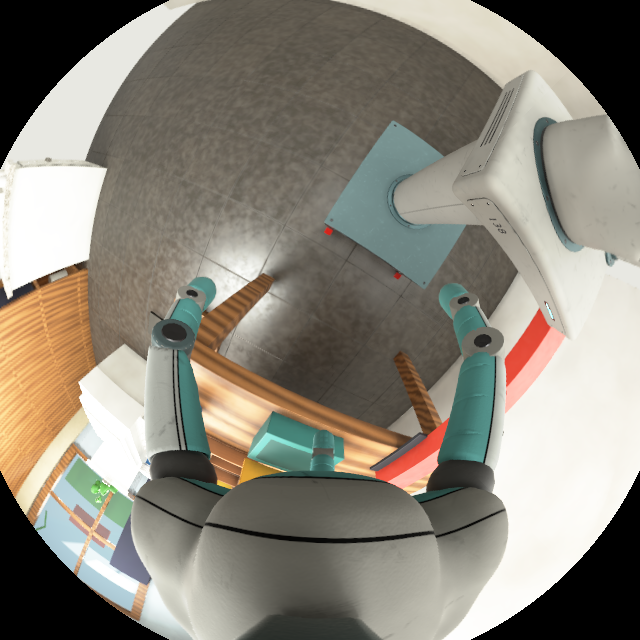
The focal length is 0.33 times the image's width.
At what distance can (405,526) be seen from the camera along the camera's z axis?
0.057 ft

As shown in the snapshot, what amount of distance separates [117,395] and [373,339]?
1.796 m

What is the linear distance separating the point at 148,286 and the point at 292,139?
126.8 cm

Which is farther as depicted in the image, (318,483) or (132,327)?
(132,327)

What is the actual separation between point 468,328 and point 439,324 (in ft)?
4.024

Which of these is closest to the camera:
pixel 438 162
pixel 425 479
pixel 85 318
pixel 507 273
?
pixel 438 162

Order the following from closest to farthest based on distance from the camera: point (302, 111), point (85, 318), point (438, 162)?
1. point (438, 162)
2. point (302, 111)
3. point (85, 318)

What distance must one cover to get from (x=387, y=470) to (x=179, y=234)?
144.7 cm

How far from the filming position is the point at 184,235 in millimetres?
980

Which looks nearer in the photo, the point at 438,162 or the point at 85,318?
the point at 438,162

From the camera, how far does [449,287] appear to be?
5.05 inches

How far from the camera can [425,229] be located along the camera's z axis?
26.20 inches

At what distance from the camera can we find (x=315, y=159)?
0.820 metres

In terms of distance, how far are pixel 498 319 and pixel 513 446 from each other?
0.779m

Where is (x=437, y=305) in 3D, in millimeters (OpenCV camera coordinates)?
(671, -83, 1089)

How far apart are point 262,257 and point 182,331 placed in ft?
3.362

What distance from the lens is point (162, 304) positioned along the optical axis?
45.62 inches

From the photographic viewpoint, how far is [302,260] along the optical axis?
1.030 metres

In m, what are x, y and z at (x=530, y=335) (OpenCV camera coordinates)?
(0.442, 0.033, 0.290)

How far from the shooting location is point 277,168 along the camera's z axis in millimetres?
842

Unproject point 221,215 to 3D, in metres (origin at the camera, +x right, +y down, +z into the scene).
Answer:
(-0.515, -0.546, 0.940)

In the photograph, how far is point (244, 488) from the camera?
0.025 meters

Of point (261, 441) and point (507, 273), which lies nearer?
point (261, 441)
